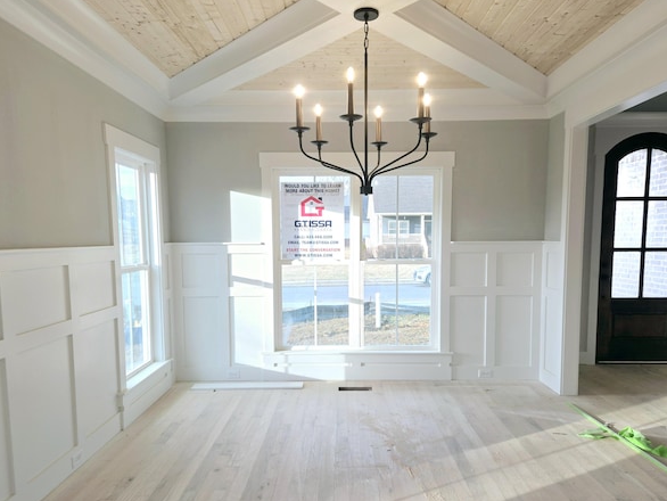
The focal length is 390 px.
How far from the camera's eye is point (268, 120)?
146 inches

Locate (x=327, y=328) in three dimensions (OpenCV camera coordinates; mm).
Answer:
(-60, 789, 3879)

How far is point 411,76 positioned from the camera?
3430 millimetres

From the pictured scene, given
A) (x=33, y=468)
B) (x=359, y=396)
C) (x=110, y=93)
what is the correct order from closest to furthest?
1. (x=33, y=468)
2. (x=110, y=93)
3. (x=359, y=396)

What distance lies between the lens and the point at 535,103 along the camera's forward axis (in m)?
3.55

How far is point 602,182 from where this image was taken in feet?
13.5

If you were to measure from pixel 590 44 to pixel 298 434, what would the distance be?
352 cm

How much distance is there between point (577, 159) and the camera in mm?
3251

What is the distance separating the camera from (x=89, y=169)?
2614 millimetres

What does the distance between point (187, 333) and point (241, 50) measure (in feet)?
8.48

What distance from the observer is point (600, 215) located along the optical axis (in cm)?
412

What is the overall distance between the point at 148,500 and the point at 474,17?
12.2 ft

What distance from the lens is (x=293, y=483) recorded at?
2246mm

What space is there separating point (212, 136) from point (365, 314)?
89.8 inches

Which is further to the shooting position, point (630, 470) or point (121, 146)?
point (121, 146)

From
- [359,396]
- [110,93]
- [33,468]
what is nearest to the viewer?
[33,468]

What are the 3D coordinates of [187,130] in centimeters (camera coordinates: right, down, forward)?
(-138, -114, 372)

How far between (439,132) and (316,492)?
124 inches

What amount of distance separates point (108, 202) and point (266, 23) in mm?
1718

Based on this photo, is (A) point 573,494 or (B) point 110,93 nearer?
(A) point 573,494

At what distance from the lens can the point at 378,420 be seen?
9.78ft

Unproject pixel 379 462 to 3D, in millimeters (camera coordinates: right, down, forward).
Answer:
(296, 1355, 2425)

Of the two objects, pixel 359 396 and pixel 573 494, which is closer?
pixel 573 494
